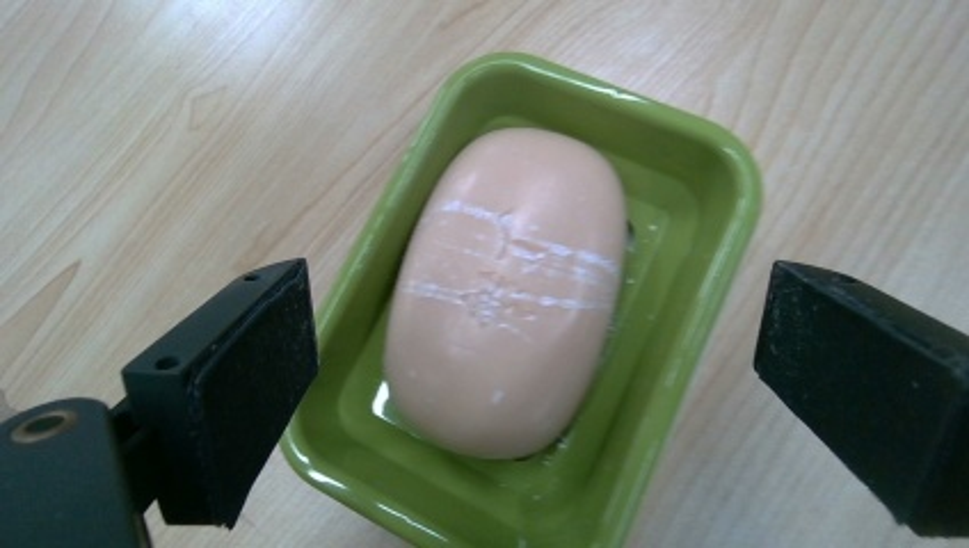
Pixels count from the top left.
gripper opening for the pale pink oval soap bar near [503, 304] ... 55 mm
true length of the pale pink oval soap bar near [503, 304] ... 89 mm
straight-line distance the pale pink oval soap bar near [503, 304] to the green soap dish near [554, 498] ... 60 mm
